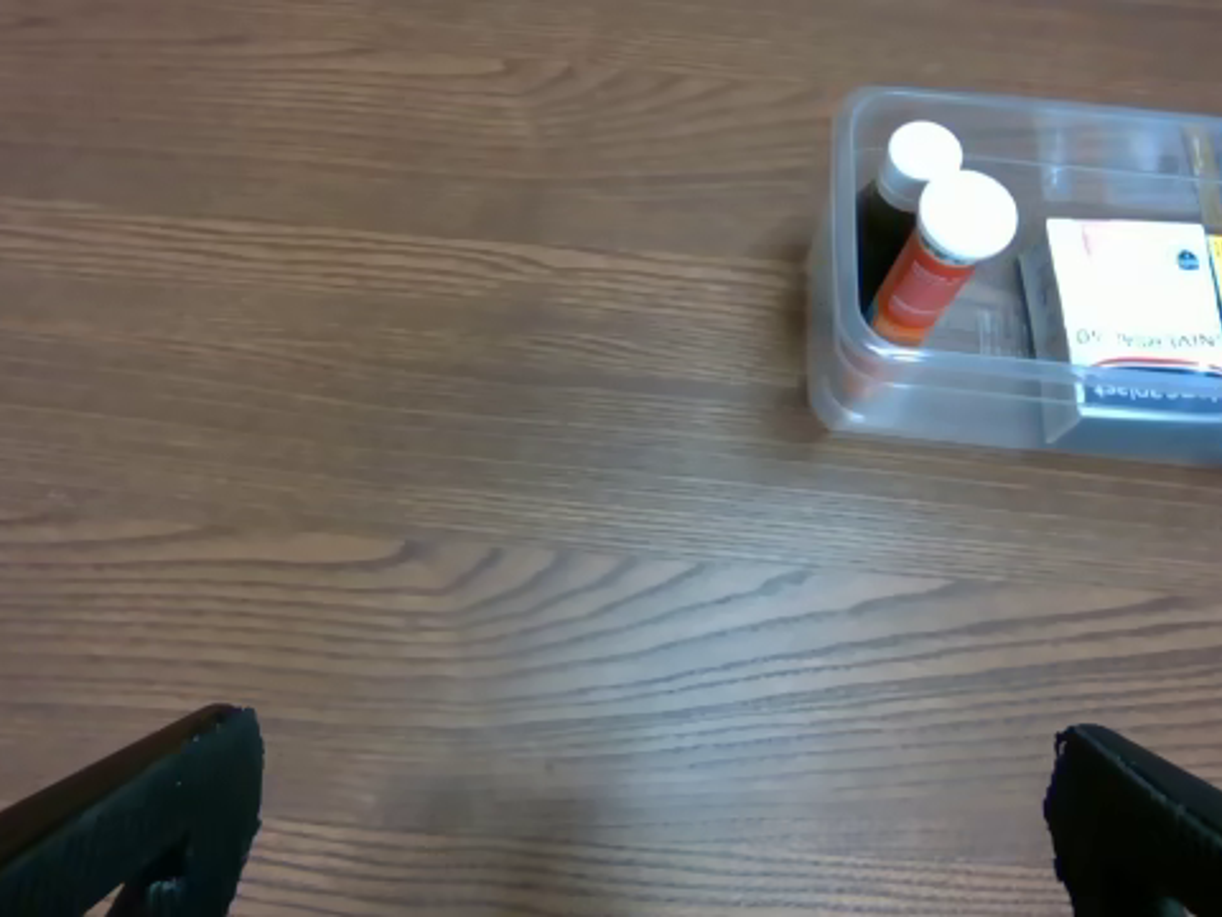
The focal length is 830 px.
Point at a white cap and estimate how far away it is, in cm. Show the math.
Position in the image: (968, 207)
Endpoints: (924, 238), (1008, 196)
Size in the image = √((1008 - 924)² + (238 - 196)²) = 94 px
True size ≈ 3.4 cm
Distance from the camera = focal length · true size / size in the image = 830 · 3.4 / 94 = 30.0 cm
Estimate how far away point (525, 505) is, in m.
0.383
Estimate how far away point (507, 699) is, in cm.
35.5
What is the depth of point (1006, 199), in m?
0.286
